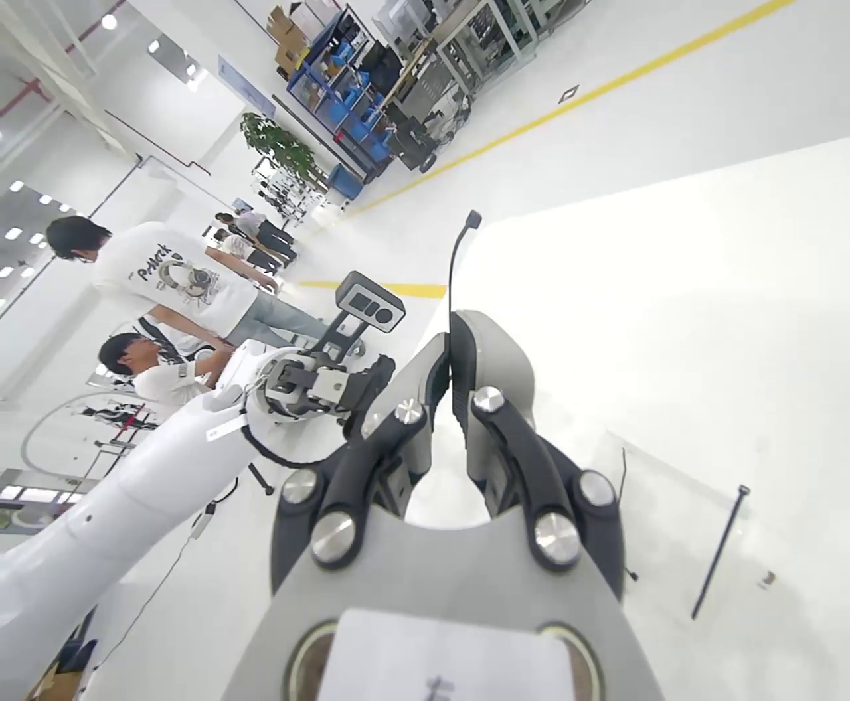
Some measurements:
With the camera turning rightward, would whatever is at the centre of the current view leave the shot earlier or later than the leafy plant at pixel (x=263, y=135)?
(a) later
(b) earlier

(a)

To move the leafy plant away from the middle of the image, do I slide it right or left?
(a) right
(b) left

(b)

